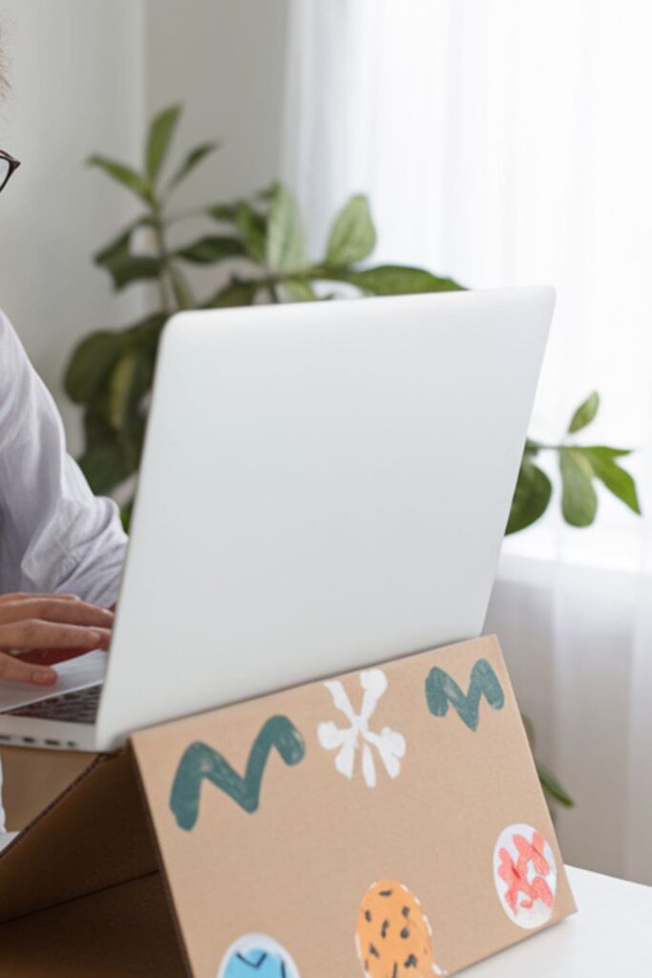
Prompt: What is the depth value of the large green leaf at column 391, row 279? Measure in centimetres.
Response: 303.4 cm

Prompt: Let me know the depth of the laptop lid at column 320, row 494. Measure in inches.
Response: 49.2 in

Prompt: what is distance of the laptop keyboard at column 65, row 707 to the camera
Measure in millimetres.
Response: 1259 mm

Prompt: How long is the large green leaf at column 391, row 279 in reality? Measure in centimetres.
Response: 21.0 cm

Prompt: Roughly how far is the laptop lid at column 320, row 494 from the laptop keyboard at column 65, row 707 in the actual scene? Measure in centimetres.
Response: 19.7 cm

